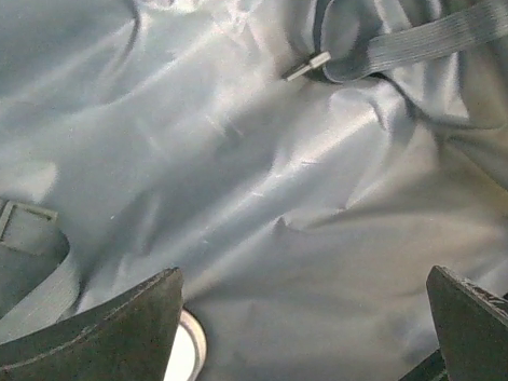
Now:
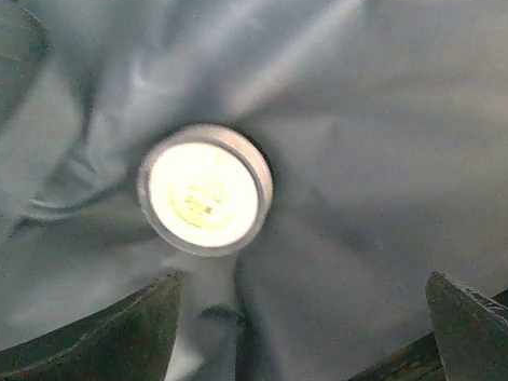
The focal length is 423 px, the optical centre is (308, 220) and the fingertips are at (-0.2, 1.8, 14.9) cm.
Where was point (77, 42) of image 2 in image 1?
[85, 246]
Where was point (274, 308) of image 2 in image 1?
out of view
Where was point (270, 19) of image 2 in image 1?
[214, 240]
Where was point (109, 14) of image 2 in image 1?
[110, 230]
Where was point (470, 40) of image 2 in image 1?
[335, 257]
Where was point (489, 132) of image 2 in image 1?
[345, 311]
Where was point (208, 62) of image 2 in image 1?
[171, 263]
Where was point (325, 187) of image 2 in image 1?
[244, 348]
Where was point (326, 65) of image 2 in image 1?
[247, 267]
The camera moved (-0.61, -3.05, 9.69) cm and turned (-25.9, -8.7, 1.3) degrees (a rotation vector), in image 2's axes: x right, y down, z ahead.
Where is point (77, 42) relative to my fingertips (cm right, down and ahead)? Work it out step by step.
In image 1: (85, 246)
Lens distortion: small
With the camera's turn undone = (85, 246) rotated by (25.9, 8.7, -1.3) degrees = (148, 55)
Disparity in x = 148 - 77 = 71 px
Pixels from centre = 148 - 308 = -160 px
Depth = (focal length × move right - pixels from centre × move ahead) / disparity = (423 × (-0.61) - (-160) × 9.69) / 71 = (-258.03 - (-1550.4)) / 71 = 1292.37 / 71 = 18.2 cm
Right of the camera ≈ -10.1 cm
Down from the camera ≈ -7.7 cm
From the fingertips = (right, down, depth) - fingertips = (-10.1, -7.7, 18.2) - (-0.2, 1.8, 14.9) = (-9.9, -9.5, 3.3) cm
Between the fingers? no
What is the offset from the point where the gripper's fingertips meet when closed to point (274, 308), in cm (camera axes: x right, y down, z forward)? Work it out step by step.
In image 1: out of view, so can't triangulate
Depth by eye ≈ 21.6 cm
Right of the camera = (x - centre x) × depth / focal length = (274 - 308) × 21.6 / 423 = -1.7 cm
Down from the camera = (y - centre y) × depth / focal length = (308 - 220) × 21.6 / 423 = 4.5 cm
From the fingertips = (right, down, depth) - fingertips = (-1.7, 4.5, 21.6) - (-0.2, 1.8, 14.9) = (-1.5, 2.7, 6.7) cm
Between the fingers? no
